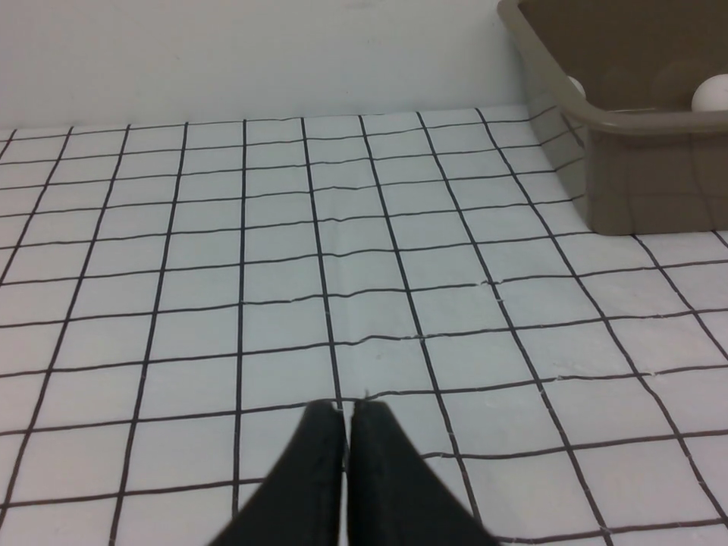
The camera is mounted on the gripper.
(1) Please estimate how far the spot at 207,197 lies from the spot at 199,432. In cm, please. Answer in JSON.
Solution: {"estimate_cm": 20.9}
(2) need distance the spot at 556,246 to the spot at 492,209
In cm, please. Answer in JSON.
Solution: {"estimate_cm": 5.3}
(3) distance camera the spot at 84,522
In cm, please. Answer in JSON.
Solution: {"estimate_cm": 26.8}
(4) How far away from the viewer does the spot at 556,246 sit in cm? Answer in JSON.
Solution: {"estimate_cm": 41.6}
(5) So how far away from us is the spot at 207,197 in this picture in cm? Answer in JSON.
Solution: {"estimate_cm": 46.9}
